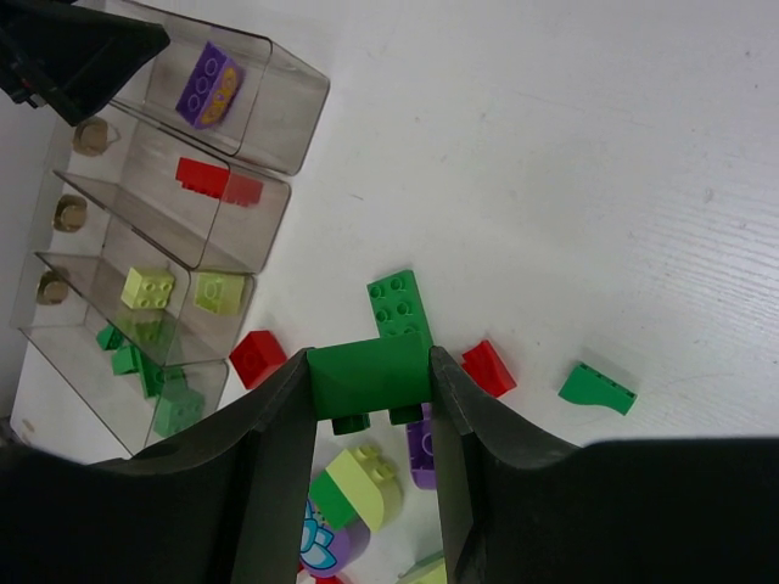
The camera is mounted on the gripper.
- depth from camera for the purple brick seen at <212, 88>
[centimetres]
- 37.5 cm
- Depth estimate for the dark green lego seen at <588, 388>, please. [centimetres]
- 24.1 cm
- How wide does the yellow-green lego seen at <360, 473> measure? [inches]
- 1.3 in
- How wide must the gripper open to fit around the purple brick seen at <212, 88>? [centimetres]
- 4.0 cm
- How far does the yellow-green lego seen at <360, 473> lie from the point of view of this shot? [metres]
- 0.283 m
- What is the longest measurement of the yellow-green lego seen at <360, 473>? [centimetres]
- 4.9 cm
